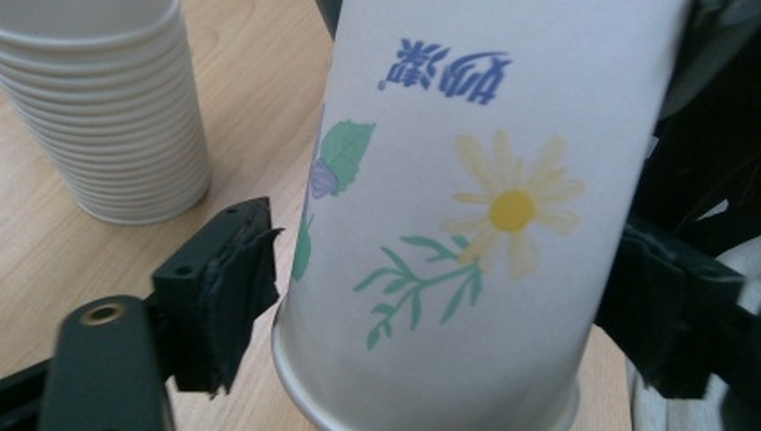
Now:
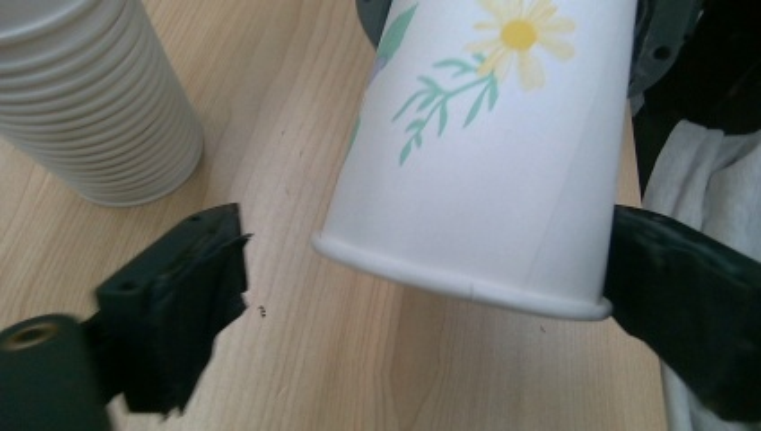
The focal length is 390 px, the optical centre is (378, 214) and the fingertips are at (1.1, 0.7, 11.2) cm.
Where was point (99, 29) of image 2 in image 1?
[147, 57]
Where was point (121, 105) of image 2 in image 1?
[147, 123]
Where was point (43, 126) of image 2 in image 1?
[68, 127]
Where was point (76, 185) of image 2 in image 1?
[77, 192]
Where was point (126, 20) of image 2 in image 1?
[172, 58]
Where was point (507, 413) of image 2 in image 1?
out of view
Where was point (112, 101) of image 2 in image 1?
[140, 118]
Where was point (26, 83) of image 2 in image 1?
[68, 85]
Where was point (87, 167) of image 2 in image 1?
[95, 175]
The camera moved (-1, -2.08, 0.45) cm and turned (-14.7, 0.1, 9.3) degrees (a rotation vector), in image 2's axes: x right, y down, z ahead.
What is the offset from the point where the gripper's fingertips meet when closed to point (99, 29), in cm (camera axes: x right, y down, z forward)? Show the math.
Same point in image 1: (147, 57)
Lens distortion: small
With the camera's turn undone = (147, 57) rotated by (14.7, -0.1, -9.3) degrees = (79, -27)
Disparity in y = -27 - 29 = -56 px
Pixels from centre = -27 - 214 = -241 px
Depth = (focal length * move down - pixels from centre * move ahead) / disparity = (390 * (-2.08) - (-241) * 0.45) / (-56) = (-811.2 - (-108.45)) / (-56) = -702.75 / (-56) = 12.5 cm
Right of the camera = (x - centre x) * depth / focal length = (99 - 378) * 12.5 / 390 = -8.9 cm
Down from the camera = (y - centre y) * depth / focal length = (29 - 214) * 12.5 / 390 = -5.9 cm
Offset = (right, down, depth) - fingertips = (-8.9, -5.9, 12.5) - (1.1, 0.7, 11.2) = (-10.0, -6.6, 1.3) cm
Would the fingertips close on that exact spot? no
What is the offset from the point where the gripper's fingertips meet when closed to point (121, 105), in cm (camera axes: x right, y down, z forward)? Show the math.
Same point in image 1: (147, 123)
Lens distortion: small
With the camera's turn undone = (147, 123) rotated by (14.7, -0.1, -9.3) degrees = (105, 53)
Disparity in y = 53 - 105 = -52 px
Pixels from centre = 53 - 214 = -161 px
Depth = (focal length * move down - pixels from centre * move ahead) / disparity = (390 * (-2.08) - (-161) * 0.45) / (-52) = (-811.2 - (-72.45)) / (-52) = -738.75 / (-52) = 14.2 cm
Right of the camera = (x - centre x) * depth / focal length = (121 - 378) * 14.2 / 390 = -9.4 cm
Down from the camera = (y - centre y) * depth / focal length = (105 - 214) * 14.2 / 390 = -4.0 cm
Offset = (right, down, depth) - fingertips = (-9.4, -4.0, 14.2) - (1.1, 0.7, 11.2) = (-10.5, -4.7, 3.0) cm
Would the fingertips close on that exact spot? no
